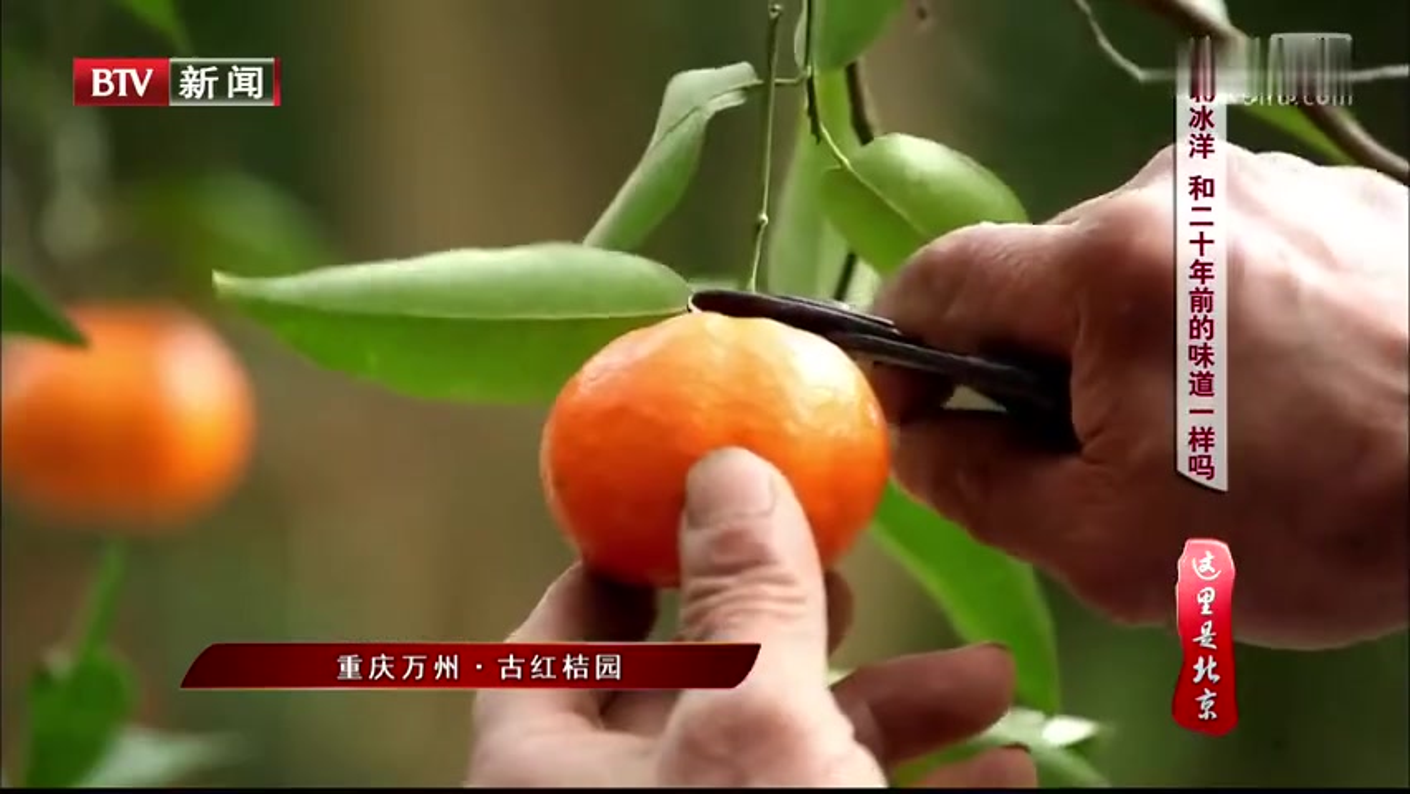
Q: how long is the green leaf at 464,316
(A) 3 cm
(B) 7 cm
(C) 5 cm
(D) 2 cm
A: B
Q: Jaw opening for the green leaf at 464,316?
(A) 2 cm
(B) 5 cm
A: A
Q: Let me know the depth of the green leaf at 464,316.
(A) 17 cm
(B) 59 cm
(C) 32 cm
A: C
